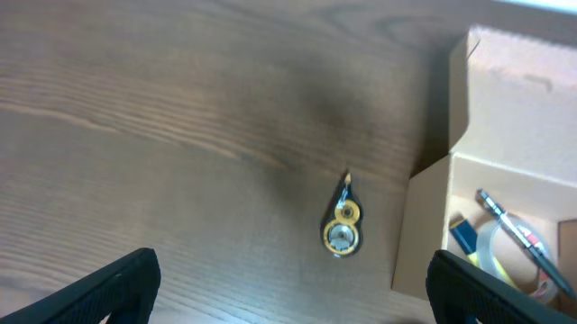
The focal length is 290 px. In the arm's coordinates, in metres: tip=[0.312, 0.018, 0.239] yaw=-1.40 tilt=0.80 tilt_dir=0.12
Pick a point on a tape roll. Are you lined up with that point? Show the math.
Tape roll: pixel (545, 292)
Where the gripper would land if lowered vertically: (278, 266)
Gap right in the picture ~ 0.290 m
Gap up in the picture ~ -0.026 m
Picture right, in the arm's axes = (cos(yaw), sin(yaw)) = (cos(-1.40), sin(-1.40)) = (0.170, -0.985)
Picture up, in the arm's axes = (-sin(yaw), cos(yaw)) = (0.985, 0.170)
Move = gap right * picture right + gap up * picture up = 0.290 * (0.170, -0.985) + (-0.026) * (0.985, 0.170) = (0.024, -0.290) m
Target = tip + move = (0.312, 0.018) + (0.024, -0.290) = (0.336, -0.272) m
Length of the move = sqrt(0.024**2 + (-0.290)**2) = 0.291 m
Lined up (within 0.02 m)? 0.291 >= 0.02, so no
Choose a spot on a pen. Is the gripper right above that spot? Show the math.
Pen: pixel (488, 202)
Where the gripper would land if lowered vertically: (278, 266)
Gap right in the picture ~ 0.236 m
Gap up in the picture ~ 0.069 m
Picture right, in the arm's axes = (cos(yaw), sin(yaw)) = (cos(-1.40), sin(-1.40)) = (0.170, -0.985)
Picture up, in the arm's axes = (-sin(yaw), cos(yaw)) = (0.985, 0.170)
Move = gap right * picture right + gap up * picture up = 0.236 * (0.170, -0.985) + 0.069 * (0.985, 0.170) = (0.108, -0.221) m
Target = tip + move = (0.312, 0.018) + (0.108, -0.221) = (0.420, -0.203) m
Length of the move = sqrt(0.108**2 + (-0.221)**2) = 0.246 m
Lined up (within 0.02 m)? 0.246 >= 0.02, so no
